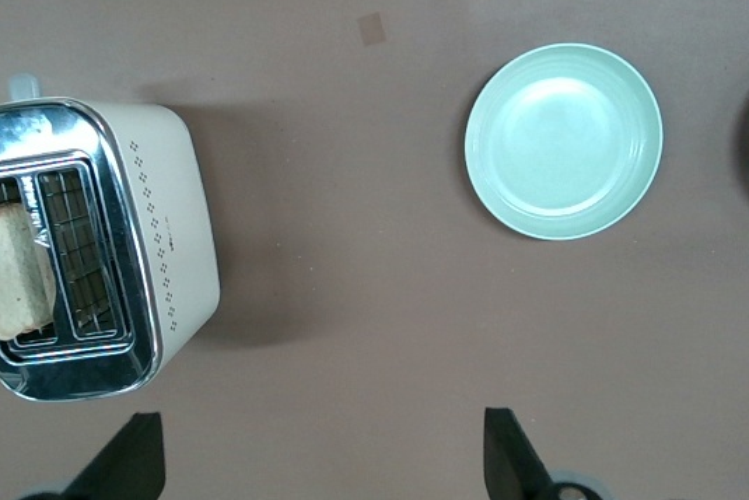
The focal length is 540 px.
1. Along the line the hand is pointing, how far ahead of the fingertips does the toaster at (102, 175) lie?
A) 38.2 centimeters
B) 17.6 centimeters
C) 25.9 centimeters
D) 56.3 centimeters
C) 25.9 centimeters
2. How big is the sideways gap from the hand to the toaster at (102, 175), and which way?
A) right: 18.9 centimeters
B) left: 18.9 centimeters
B) left: 18.9 centimeters
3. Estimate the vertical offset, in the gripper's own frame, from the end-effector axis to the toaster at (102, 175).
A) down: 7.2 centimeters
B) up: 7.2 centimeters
B) up: 7.2 centimeters
